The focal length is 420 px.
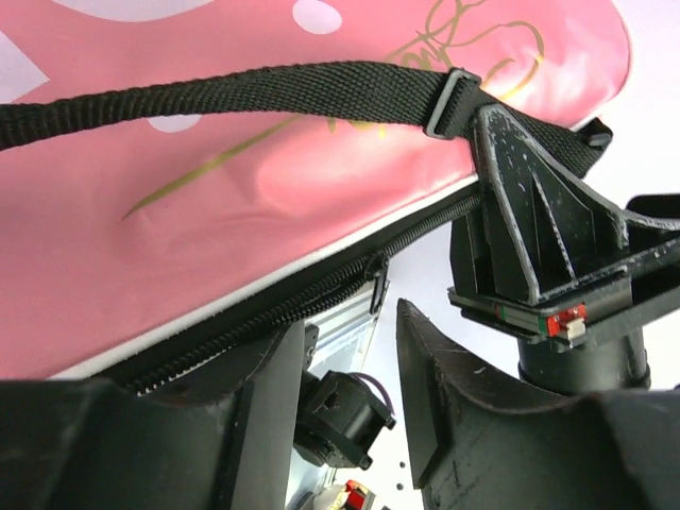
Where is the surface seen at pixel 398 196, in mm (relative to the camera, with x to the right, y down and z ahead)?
(18, -20, 137)

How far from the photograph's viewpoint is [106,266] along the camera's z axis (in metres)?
0.096

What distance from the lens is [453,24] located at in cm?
15.6

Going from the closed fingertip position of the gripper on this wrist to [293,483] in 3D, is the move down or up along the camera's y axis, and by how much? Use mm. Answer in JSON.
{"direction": "down", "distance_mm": 378}

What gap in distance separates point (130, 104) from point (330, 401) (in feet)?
1.129

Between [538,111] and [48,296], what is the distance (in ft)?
0.564

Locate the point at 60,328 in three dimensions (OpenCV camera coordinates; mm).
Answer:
(-61, 16, 88)

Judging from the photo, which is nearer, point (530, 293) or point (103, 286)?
point (103, 286)

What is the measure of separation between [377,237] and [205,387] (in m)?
0.070

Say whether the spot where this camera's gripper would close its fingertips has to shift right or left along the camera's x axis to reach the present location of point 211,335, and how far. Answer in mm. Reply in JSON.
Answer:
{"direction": "left", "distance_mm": 33}

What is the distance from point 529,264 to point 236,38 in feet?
0.436

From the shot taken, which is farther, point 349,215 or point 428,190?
point 428,190

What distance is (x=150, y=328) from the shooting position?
0.092 meters

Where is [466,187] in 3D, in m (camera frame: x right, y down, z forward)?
(0.047, -0.027, 0.162)

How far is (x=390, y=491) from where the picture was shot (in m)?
0.390

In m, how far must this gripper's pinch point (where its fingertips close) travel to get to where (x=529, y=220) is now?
0.082

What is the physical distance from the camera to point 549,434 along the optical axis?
4.0 centimetres

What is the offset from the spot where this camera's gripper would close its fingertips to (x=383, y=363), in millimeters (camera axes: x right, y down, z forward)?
(69, 180, 617)

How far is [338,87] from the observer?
118 millimetres

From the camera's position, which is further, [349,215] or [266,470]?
[349,215]

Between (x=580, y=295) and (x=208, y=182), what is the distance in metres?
0.139

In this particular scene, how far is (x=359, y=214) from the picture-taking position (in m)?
0.123

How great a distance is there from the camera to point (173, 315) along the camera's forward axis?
9.4 centimetres

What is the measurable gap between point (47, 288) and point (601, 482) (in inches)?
4.13

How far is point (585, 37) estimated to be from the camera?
0.165m

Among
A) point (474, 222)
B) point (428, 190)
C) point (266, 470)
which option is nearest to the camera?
point (266, 470)

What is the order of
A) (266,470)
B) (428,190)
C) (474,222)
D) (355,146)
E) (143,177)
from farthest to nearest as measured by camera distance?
(474,222) > (428,190) > (355,146) > (143,177) > (266,470)
